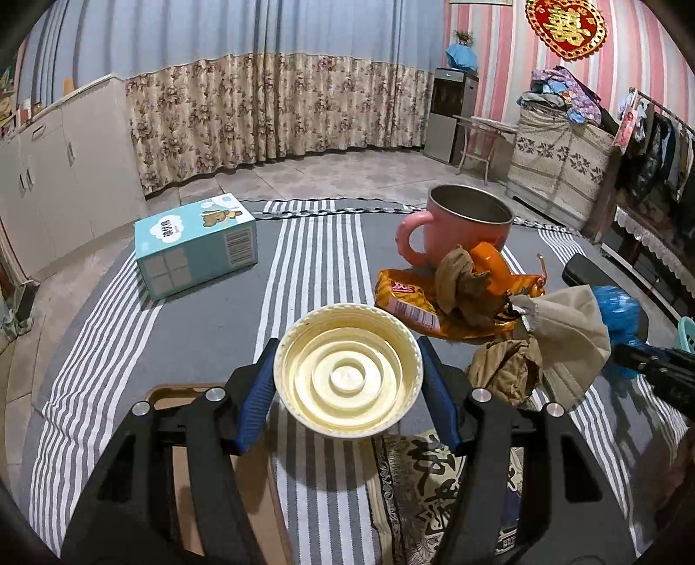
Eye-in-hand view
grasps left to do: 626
**Question:** Not the pixel distance, the real one: how far is the desk at (x=330, y=261) from the pink mug at (x=461, y=226)? Tell me briefly.
**Answer:** approx 4.6 in

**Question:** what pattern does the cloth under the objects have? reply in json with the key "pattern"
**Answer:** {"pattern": "stripes"}

**Question:** Estimate the camera's range to the cream plastic lid at (x=348, y=374). Tell me briefly.
**Answer:** Depth: 4.0 in.

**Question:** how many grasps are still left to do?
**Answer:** there are 626 grasps left to do.

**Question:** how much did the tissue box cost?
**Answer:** i can't tell what the tissue box cost from the photo.

**Question:** Roughly how far is the cream plastic lid at (x=348, y=374) from the orange snack wrapper at (x=408, y=300) in the actual scene? Tell me briefly.
**Answer:** roughly 4.0 in

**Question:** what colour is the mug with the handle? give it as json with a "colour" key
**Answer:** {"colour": "pink"}

